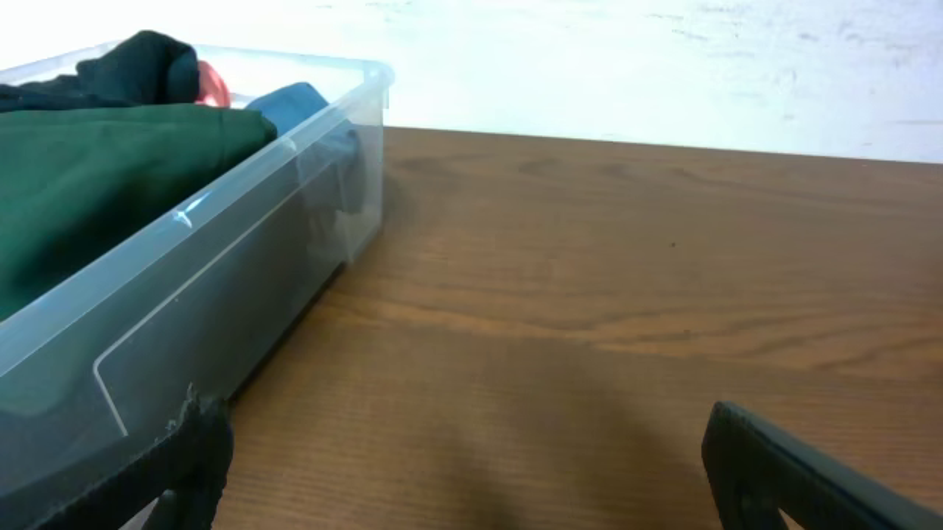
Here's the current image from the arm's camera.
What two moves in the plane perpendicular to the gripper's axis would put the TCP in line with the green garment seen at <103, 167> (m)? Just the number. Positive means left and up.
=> +0.170, +0.020
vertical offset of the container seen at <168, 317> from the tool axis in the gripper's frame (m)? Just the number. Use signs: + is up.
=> -0.039
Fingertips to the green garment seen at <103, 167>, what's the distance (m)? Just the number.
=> 0.225
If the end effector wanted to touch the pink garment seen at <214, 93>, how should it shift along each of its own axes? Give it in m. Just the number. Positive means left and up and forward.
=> +0.203, +0.037, +0.325
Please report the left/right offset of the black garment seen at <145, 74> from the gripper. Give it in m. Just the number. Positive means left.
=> +0.229
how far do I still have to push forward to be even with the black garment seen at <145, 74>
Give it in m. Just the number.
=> 0.285
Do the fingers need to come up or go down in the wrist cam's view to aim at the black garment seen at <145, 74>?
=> up
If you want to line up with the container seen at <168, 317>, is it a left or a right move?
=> left
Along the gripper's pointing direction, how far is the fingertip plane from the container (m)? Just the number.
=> 0.110
